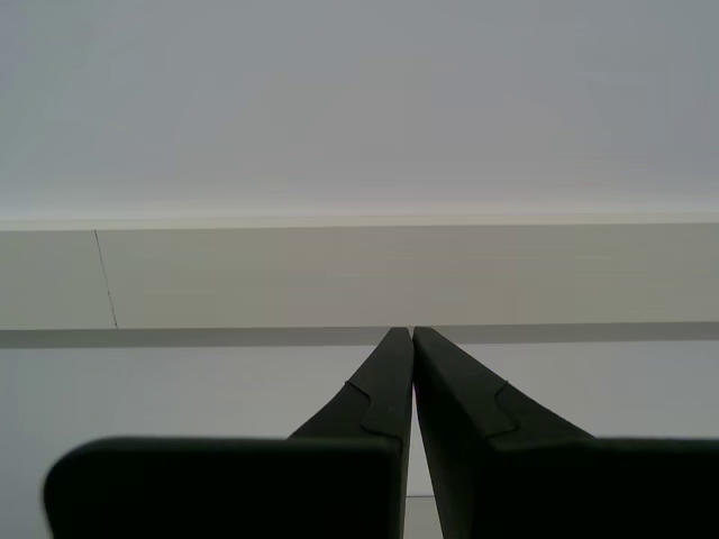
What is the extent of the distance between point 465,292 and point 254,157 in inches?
10.11

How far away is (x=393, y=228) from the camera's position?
0.44 m

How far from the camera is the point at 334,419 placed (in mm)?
61

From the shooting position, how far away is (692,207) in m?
0.45

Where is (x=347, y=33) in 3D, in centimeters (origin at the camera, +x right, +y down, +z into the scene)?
(-1.3, -21.6, 39.6)

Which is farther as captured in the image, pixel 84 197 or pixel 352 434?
pixel 84 197

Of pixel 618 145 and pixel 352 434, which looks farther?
pixel 618 145

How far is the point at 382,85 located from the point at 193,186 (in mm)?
214

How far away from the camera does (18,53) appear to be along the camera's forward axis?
407 mm

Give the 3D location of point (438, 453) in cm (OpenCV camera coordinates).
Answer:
(1.4, 3.3, 7.9)

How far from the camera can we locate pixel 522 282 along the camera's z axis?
0.46 meters

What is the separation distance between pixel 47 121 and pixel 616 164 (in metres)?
0.56

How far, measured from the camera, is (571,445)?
0.127 feet

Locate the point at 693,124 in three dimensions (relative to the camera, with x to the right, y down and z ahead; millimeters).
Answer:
(320, -141, 419)

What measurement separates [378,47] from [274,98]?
0.11m

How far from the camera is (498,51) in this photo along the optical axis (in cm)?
40.1

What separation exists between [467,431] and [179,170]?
0.45 meters

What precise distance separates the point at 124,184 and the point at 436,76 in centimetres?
33.0

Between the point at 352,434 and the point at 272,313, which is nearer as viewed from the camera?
the point at 352,434

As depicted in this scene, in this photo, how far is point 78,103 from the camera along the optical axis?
0.42 m

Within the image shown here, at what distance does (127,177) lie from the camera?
44.6 cm
